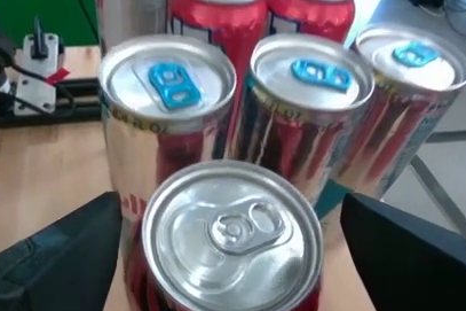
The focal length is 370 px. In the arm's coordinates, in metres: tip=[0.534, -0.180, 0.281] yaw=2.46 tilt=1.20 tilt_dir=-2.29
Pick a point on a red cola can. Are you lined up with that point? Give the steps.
Red cola can: pixel (226, 249)
Spot straight below the gripper: (239, 219)
Offset right in the picture ≈ -0.004 m
Offset up in the picture ≈ -0.010 m
Picture right, in the arm's axes = (cos(yaw), sin(yaw)) = (cos(2.46), sin(2.46)) = (-0.777, 0.630)
Picture up, in the arm's axes = (-sin(yaw), cos(yaw)) = (-0.630, -0.777)
Move = offset right × picture right + offset up × picture up = -0.004 × (-0.777, 0.630) + (-0.010) × (-0.630, -0.777) = (0.009, 0.005) m
Goal = tip + move = (0.534, -0.180) + (0.009, 0.005) = (0.543, -0.175) m
Length of the move = √(0.009² + 0.005²) = 0.010 m
Lined up (within 0.02 m)? 0.010 < 0.02, so yes
